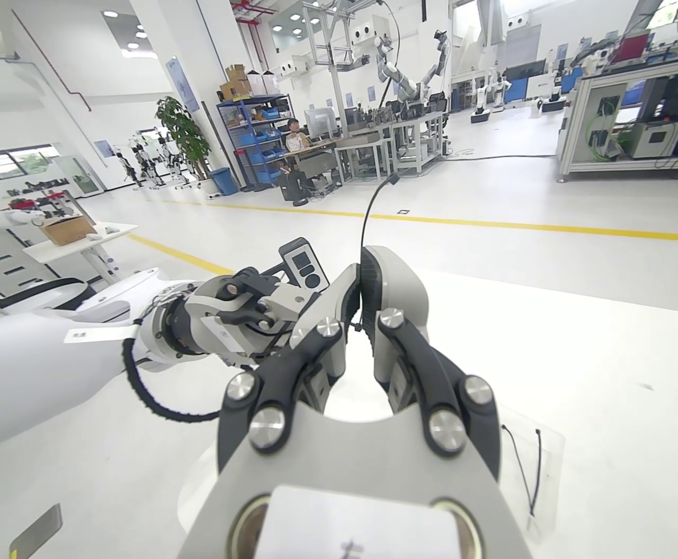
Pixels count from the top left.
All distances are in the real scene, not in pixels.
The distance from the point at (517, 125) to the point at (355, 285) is 6.31 meters.
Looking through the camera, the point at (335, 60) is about 3.97 meters away.
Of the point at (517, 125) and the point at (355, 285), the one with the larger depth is the point at (517, 125).
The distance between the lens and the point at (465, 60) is 4.90 meters.
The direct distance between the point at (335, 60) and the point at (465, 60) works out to 2.87 meters.
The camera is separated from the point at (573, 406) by 0.32 meters.
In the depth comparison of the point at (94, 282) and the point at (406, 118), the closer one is the point at (94, 282).
